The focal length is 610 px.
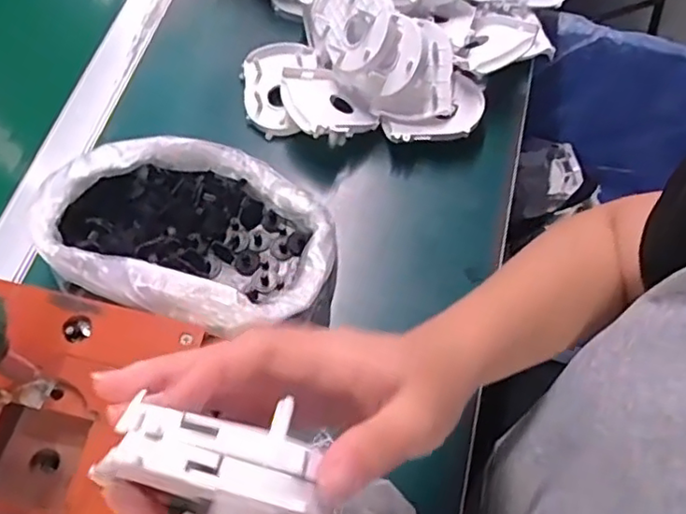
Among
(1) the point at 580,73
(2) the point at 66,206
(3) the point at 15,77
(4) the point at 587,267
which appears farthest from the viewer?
(3) the point at 15,77

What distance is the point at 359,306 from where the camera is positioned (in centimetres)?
44.3

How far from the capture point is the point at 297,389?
0.767 ft

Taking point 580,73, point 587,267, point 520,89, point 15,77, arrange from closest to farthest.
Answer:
1. point 587,267
2. point 520,89
3. point 580,73
4. point 15,77

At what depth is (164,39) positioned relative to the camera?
0.587 meters

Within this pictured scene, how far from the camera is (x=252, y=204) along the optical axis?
47.8 cm

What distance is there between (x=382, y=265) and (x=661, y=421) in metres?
0.229

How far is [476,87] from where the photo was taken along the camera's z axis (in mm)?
506

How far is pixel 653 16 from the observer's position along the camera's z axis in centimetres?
132.0

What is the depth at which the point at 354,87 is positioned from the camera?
0.507m

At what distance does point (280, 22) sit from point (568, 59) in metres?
0.420

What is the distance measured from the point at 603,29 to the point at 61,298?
699mm

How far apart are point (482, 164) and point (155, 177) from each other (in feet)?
0.875

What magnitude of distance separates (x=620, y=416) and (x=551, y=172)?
0.618 m

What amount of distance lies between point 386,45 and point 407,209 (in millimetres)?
128

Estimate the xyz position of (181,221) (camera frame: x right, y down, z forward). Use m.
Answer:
(-0.125, -0.027, 0.471)

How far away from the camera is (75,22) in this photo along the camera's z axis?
1.987 meters

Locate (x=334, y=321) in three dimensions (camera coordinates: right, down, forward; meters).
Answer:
(-0.006, 0.046, 0.439)

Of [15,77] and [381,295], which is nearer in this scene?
[381,295]

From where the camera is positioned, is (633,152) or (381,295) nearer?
(381,295)

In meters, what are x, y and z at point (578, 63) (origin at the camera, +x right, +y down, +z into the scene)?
(0.309, -0.255, 0.798)

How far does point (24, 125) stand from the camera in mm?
2026

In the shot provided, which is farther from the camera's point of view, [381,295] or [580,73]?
[580,73]
